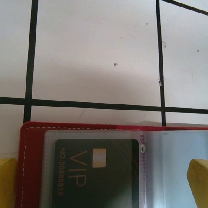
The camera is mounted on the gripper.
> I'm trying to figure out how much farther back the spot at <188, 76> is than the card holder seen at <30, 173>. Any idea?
about 6.3 centimetres
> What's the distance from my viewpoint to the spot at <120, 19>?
about 13.5 centimetres
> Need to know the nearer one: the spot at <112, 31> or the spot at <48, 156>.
the spot at <48, 156>
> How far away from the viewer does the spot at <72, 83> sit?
about 11.3 centimetres
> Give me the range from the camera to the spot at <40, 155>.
about 9.4 centimetres
